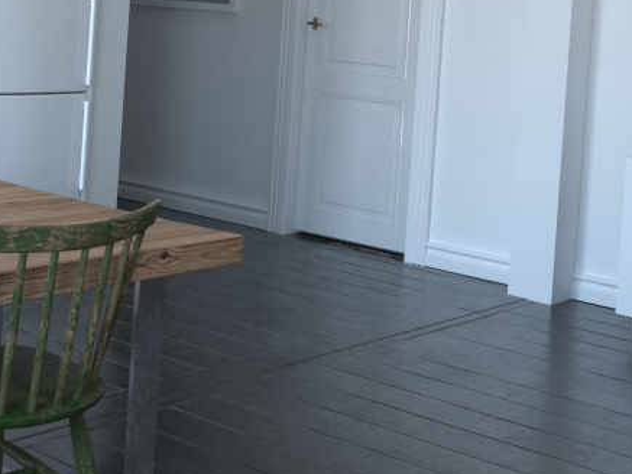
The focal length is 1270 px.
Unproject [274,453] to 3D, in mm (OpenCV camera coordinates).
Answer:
(-113, 588, 3700)

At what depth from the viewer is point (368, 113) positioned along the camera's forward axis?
21.3ft

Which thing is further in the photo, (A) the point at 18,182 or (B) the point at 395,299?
(B) the point at 395,299

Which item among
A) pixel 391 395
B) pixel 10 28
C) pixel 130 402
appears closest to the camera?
pixel 130 402

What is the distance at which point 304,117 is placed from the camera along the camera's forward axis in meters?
6.77

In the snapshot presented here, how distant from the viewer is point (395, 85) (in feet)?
20.8

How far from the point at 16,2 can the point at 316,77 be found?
2.14m

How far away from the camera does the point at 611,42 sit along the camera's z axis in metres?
5.49

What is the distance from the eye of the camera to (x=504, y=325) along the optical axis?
5223 millimetres

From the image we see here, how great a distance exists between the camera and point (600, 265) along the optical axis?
223 inches

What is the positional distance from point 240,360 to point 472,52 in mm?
2157

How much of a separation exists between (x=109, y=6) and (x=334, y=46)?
5.16ft

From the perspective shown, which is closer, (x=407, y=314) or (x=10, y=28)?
(x=10, y=28)

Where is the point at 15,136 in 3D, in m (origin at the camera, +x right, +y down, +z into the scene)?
(-1.16, -0.39, 5.01)

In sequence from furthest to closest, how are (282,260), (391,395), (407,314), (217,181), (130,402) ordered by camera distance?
(217,181), (282,260), (407,314), (391,395), (130,402)

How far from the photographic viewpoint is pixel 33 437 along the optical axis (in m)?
3.72

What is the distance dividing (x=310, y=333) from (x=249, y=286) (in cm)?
75

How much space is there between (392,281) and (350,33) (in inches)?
54.6

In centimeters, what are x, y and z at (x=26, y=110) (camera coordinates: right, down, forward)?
(-113, -49, 502)

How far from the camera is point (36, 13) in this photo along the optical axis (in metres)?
4.96

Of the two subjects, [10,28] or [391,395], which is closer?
[391,395]

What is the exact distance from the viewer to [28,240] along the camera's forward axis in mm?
2416

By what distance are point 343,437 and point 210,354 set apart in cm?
89
